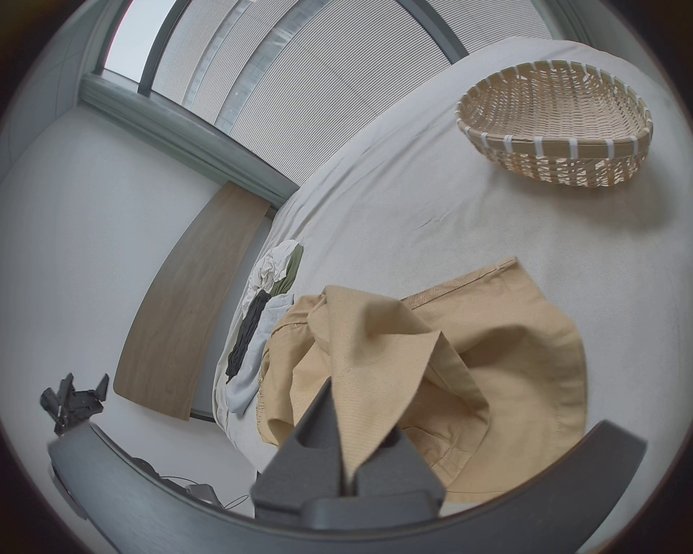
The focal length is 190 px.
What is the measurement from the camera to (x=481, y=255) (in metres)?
0.177

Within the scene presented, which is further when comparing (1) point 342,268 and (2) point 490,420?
(1) point 342,268

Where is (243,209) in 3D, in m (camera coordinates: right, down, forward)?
(-0.736, -0.485, 1.197)

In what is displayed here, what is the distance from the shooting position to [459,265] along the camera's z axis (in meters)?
0.194

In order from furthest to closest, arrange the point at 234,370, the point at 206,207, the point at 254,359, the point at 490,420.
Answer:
1. the point at 206,207
2. the point at 234,370
3. the point at 254,359
4. the point at 490,420

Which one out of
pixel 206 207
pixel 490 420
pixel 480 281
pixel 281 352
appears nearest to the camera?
pixel 490 420

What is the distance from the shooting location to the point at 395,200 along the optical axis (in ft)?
1.114

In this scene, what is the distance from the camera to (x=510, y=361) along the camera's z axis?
11.3 centimetres

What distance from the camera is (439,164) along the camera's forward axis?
0.289 metres

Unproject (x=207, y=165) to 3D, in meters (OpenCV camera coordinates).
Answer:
(-1.015, -0.820, 1.045)

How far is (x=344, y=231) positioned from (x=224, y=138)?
1.304 meters

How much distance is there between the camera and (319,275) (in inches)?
17.03

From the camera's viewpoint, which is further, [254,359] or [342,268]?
[254,359]

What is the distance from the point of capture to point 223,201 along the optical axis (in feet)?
3.650

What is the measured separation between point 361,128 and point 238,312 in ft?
4.216

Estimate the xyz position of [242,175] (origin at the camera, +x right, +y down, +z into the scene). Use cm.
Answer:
(-74.5, -73.0, 113.9)

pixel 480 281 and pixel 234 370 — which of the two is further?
pixel 234 370

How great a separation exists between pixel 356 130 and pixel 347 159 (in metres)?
0.496

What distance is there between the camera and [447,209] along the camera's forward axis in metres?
0.237

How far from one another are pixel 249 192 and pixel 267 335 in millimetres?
1281

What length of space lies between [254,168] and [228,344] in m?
1.125

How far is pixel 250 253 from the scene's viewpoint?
3.859 feet

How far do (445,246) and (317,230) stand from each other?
42.5 cm
